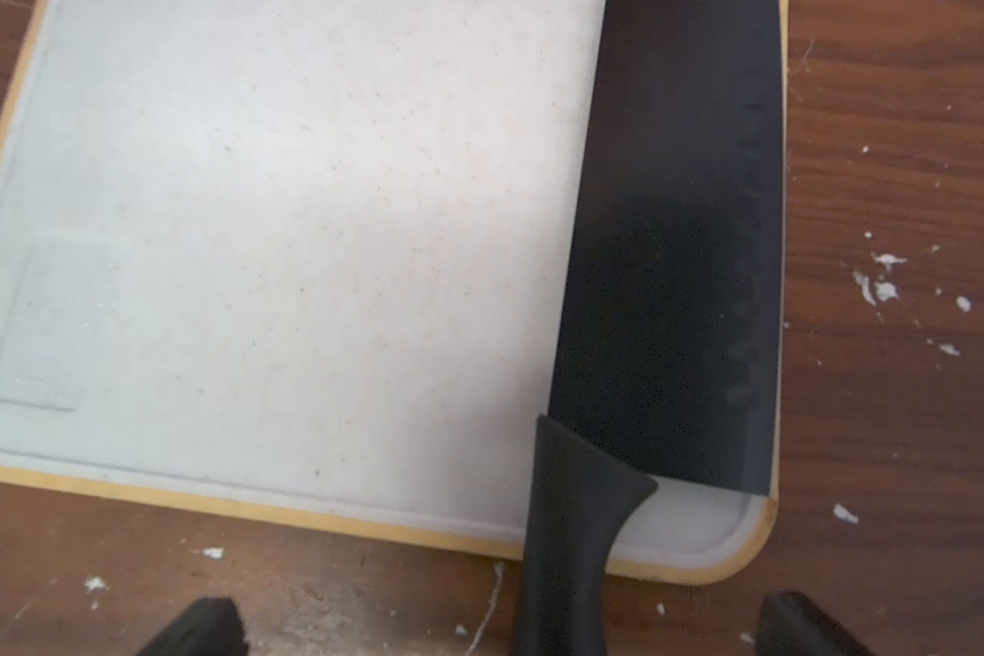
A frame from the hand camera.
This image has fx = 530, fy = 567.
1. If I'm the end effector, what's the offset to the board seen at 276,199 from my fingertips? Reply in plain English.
Seen from the gripper's frame, the fingertips reach the board seen at 276,199 by moving 0.069 m left, 0.037 m up and 0.115 m forward.
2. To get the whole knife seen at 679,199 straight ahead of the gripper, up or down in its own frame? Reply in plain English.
In the gripper frame, pointing straight at the whole knife seen at 679,199 requires the gripper to move up.
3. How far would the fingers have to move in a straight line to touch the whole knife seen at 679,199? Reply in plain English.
Measured from the fingertips, the whole knife seen at 679,199 is 0.134 m away.
